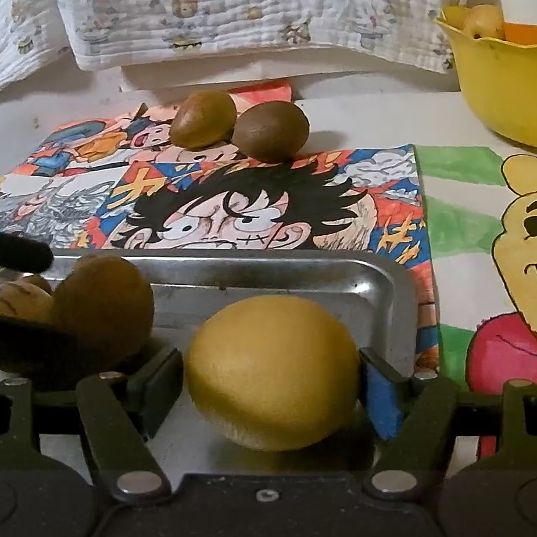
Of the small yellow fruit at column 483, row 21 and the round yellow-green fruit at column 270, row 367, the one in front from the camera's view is the round yellow-green fruit.
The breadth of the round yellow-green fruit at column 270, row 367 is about 0.051 metres.
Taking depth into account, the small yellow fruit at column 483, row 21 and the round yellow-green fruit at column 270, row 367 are 0.356 metres apart.
